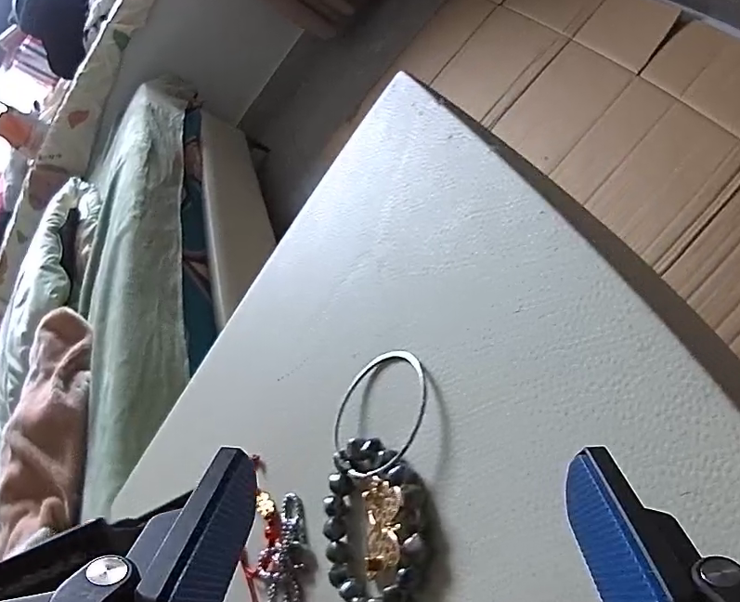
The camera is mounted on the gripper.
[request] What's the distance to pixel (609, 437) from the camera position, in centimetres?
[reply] 13.8 cm
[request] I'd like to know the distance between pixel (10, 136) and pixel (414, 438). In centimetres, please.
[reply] 197.6 cm
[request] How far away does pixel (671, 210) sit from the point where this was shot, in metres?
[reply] 0.608 m
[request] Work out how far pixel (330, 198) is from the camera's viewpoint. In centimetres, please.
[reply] 31.2 cm
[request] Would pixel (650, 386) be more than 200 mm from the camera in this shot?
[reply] No
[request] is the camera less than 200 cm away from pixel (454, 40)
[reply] Yes
